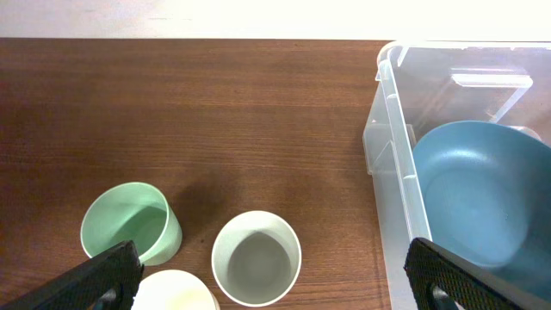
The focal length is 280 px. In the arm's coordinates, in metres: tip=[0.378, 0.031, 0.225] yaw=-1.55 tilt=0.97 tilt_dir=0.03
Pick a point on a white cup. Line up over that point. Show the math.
White cup: at (256, 255)
Going straight down, the gripper lands at: (276, 290)
Offset right in the image: about -0.022 m
Offset up in the image: about 0.039 m
Image right, in the arm's axes = (cos(yaw), sin(yaw)) = (cos(-1.55), sin(-1.55)) = (0.021, -1.000)
Image up, in the arm's axes = (-sin(yaw), cos(yaw)) = (1.000, 0.021)
Move = offset right * image right + offset up * image up = -0.022 * (0.021, -1.000) + 0.039 * (1.000, 0.021) = (0.039, 0.023) m
Target = tip + move = (0.378, 0.031) + (0.039, 0.023) = (0.417, 0.054) m
Length of the move = sqrt(0.039^2 + 0.023^2) = 0.045 m
Already lined up (within 0.02 m)? 0.045 >= 0.02, so no
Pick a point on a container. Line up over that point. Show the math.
Container: at (450, 82)
Going straight down, the gripper lands at: (276, 290)
Offset right in the image: about 0.195 m
Offset up in the image: about 0.208 m
Image right, in the arm's axes = (cos(yaw), sin(yaw)) = (cos(-1.55), sin(-1.55)) = (0.021, -1.000)
Image up, in the arm's axes = (-sin(yaw), cos(yaw)) = (1.000, 0.021)
Move = offset right * image right + offset up * image up = 0.195 * (0.021, -1.000) + 0.208 * (1.000, 0.021) = (0.212, -0.191) m
Target = tip + move = (0.378, 0.031) + (0.212, -0.191) = (0.590, -0.160) m
Length of the move = sqrt(0.212^2 + (-0.191)^2) = 0.285 m
Already lined up (within 0.02 m)? 0.285 >= 0.02, so no
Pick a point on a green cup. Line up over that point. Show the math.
Green cup: at (129, 214)
Going straight down, the gripper lands at: (276, 290)
Offset right in the image: about -0.162 m
Offset up in the image: about 0.076 m
Image right, in the arm's axes = (cos(yaw), sin(yaw)) = (cos(-1.55), sin(-1.55)) = (0.021, -1.000)
Image up, in the arm's axes = (-sin(yaw), cos(yaw)) = (1.000, 0.021)
Move = offset right * image right + offset up * image up = -0.162 * (0.021, -1.000) + 0.076 * (1.000, 0.021) = (0.073, 0.164) m
Target = tip + move = (0.378, 0.031) + (0.073, 0.164) = (0.451, 0.195) m
Length of the move = sqrt(0.073^2 + 0.164^2) = 0.180 m
Already lined up (within 0.02 m)? 0.180 >= 0.02, so no
